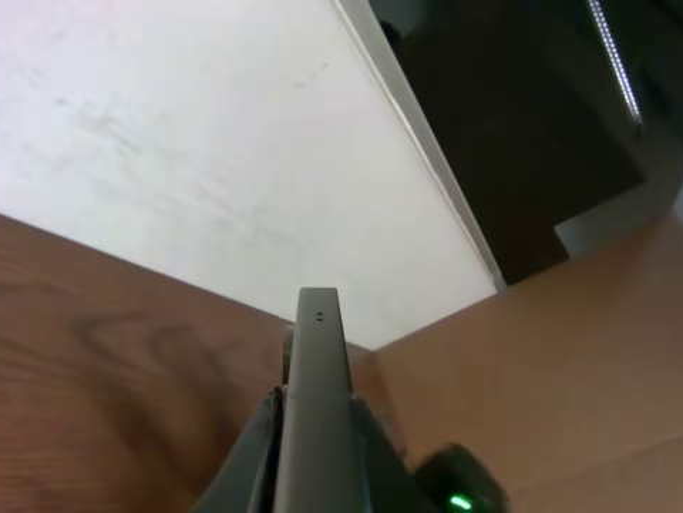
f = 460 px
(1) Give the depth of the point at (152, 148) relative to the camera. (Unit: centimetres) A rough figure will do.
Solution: The camera is 42 cm from the point at (152, 148).
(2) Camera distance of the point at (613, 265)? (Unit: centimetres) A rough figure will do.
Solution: About 103 cm from the camera.
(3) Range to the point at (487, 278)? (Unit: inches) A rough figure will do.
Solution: The depth is 41 in.
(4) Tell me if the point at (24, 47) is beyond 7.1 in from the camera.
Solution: Yes
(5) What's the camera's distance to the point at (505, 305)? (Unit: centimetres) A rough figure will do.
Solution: Maybe 112 cm.
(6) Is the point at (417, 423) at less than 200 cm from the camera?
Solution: Yes
